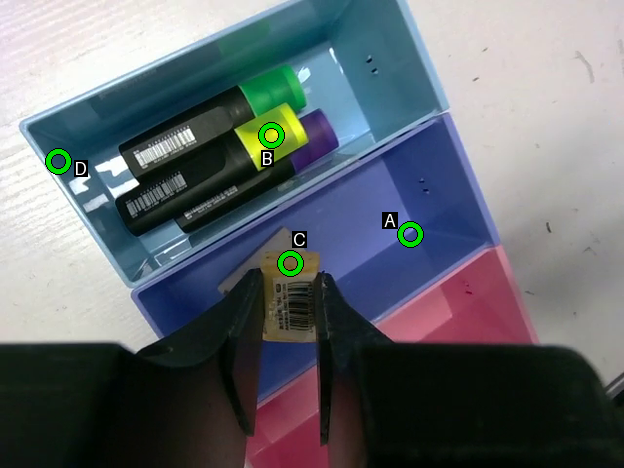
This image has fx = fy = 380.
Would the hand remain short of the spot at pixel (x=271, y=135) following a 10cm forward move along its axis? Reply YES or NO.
NO
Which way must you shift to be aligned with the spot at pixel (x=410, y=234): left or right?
right
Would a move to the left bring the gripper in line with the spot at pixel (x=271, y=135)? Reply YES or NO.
YES
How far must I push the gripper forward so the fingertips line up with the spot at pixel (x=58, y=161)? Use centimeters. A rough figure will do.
roughly 4cm
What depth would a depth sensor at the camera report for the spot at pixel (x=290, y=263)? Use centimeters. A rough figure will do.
roughly 14cm
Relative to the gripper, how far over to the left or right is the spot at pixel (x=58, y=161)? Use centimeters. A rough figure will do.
left 9cm
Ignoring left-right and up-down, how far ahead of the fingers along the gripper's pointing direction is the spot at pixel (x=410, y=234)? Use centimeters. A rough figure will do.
roughly 9cm
